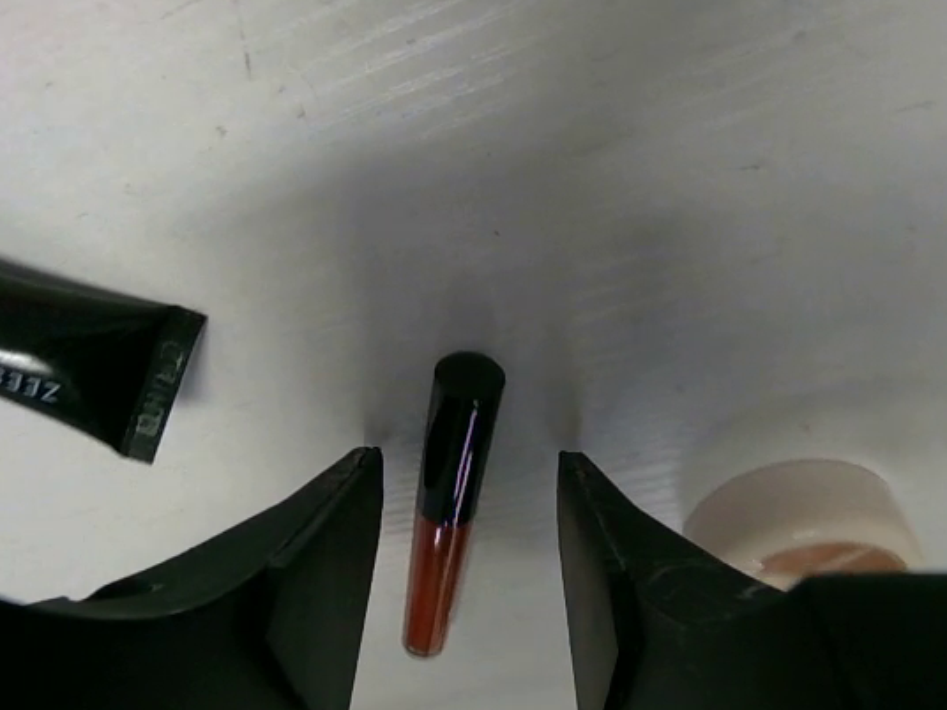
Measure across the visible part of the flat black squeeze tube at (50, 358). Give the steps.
Actual size ≈ 2.4 cm
Edge pixels: (36, 410), (73, 281)
Apparent size = √((73 - 36)² + (410 - 281)²) = 134 px
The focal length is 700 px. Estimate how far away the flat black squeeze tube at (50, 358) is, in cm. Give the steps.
Distance = focal length × actual size / apparent size = 700 × 2.4 / 134 = 12.5 cm
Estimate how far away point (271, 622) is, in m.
0.080
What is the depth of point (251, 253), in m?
0.118
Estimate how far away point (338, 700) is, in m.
0.114
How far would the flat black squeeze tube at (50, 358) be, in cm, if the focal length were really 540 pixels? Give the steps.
Distance = focal length × actual size / apparent size = 540 × 2.4 / 134 = 9.7 cm
